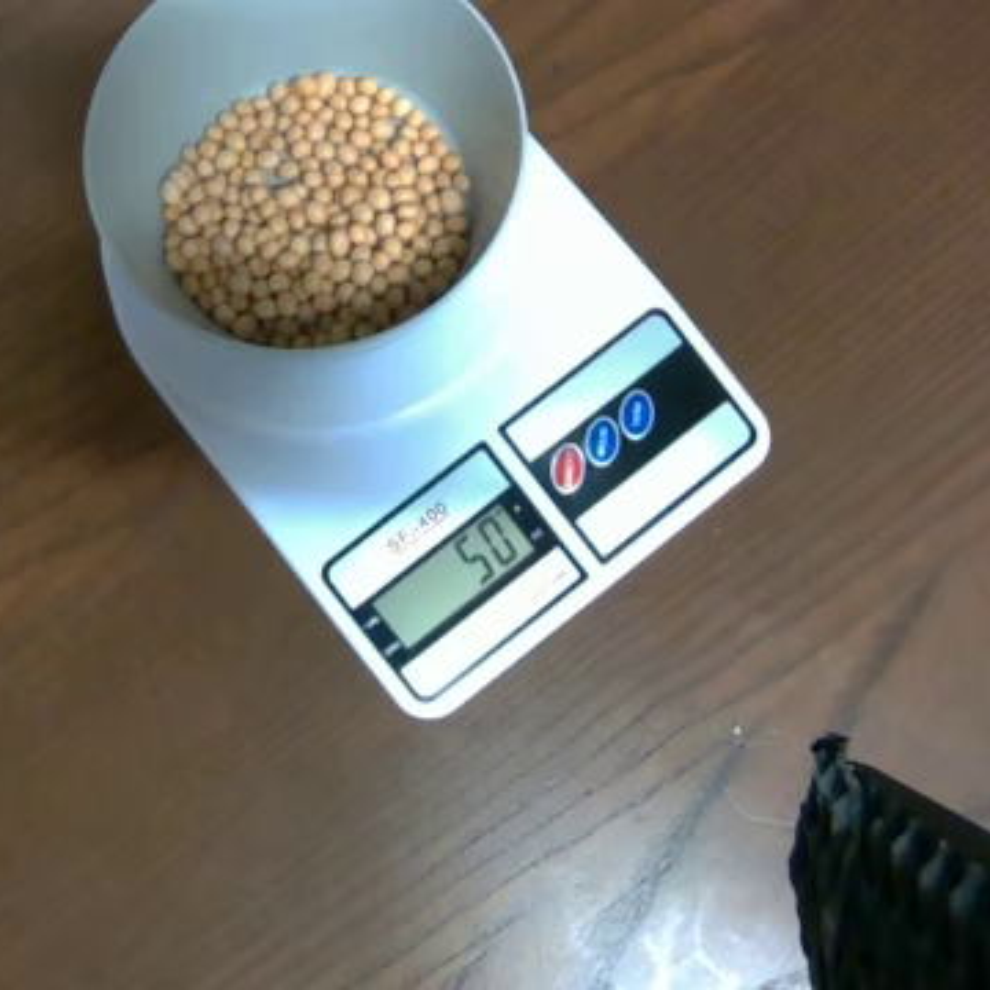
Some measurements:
1. teleop check: sideways distance from claw to the display near (x=490, y=548) (mm)? Answer in JSON. Count right as positive.
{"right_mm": 34}
2. how far left-right is the scale near (x=466, y=457) relative to the hand
Use mm. Answer in JSON. Count right as positive.
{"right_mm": 27}
3. If the end effector travels 100 mm straight along where it's pointed, does it stop short of the scale near (x=466, y=457)? Answer in JSON.
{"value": true}
